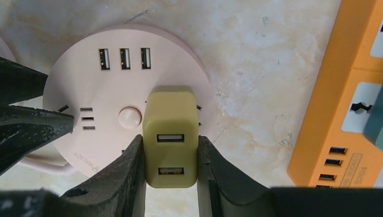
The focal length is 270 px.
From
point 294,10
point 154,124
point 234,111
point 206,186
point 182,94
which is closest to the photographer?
point 206,186

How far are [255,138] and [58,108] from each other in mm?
142

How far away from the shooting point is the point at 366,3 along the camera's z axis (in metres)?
0.153

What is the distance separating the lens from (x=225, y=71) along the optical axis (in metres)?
0.186

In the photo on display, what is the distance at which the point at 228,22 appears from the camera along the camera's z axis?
0.568 ft

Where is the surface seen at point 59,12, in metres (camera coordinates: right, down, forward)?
(-0.084, -0.061, 0.163)

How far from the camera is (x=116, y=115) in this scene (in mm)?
162

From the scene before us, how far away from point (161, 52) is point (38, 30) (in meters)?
0.086

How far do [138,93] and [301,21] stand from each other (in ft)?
0.385

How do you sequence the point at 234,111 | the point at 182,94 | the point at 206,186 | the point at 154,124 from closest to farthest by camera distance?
the point at 206,186 → the point at 154,124 → the point at 182,94 → the point at 234,111

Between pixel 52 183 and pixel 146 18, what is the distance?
0.499 ft

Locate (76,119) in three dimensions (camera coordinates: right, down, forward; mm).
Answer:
(-72, 7, 162)

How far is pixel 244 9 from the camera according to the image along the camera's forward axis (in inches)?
6.72

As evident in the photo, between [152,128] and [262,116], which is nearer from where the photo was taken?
[152,128]

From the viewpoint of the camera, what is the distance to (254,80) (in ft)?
0.624

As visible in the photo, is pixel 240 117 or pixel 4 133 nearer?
pixel 4 133

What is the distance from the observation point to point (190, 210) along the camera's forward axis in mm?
232

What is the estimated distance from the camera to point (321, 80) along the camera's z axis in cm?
18.7

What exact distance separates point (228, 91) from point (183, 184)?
0.085 metres

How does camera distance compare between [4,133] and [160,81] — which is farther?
[160,81]

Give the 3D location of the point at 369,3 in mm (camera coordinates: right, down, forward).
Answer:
(101, -59, 151)

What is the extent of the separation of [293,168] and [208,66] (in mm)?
107

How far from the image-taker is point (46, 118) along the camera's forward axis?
0.445ft
